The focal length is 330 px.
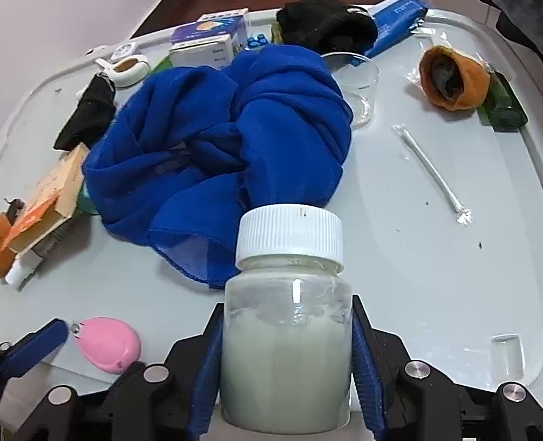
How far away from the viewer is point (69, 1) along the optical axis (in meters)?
0.640

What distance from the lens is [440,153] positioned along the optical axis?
20.5cm

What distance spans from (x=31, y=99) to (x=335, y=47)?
432 millimetres

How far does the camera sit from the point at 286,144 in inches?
6.54

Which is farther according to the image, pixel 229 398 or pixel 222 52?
pixel 222 52

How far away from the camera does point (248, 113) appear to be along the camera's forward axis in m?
0.164

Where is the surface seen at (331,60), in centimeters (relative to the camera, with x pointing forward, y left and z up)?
(25.7, -4.9, 13.7)

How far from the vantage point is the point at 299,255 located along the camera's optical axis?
0.093 meters

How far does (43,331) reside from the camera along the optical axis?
0.167 metres

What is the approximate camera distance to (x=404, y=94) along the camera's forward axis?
23.8cm

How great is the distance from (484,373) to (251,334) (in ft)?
0.444

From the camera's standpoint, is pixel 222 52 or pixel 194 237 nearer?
pixel 194 237

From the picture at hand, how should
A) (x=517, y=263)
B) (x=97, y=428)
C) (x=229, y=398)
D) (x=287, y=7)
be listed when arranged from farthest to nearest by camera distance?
(x=287, y=7), (x=517, y=263), (x=229, y=398), (x=97, y=428)

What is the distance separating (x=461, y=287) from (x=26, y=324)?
0.997ft

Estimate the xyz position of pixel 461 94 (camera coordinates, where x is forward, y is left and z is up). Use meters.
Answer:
(0.194, -0.132, 0.090)

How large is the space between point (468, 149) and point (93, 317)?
276 mm

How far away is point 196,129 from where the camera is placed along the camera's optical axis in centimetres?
18.1

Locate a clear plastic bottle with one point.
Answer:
(287, 329)
